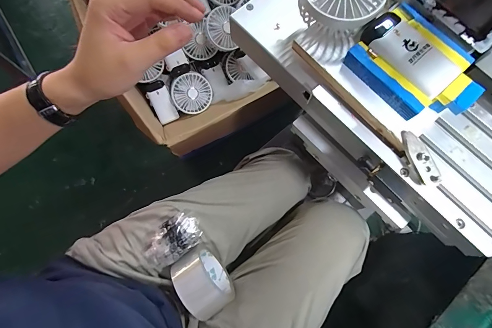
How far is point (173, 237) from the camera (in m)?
0.443
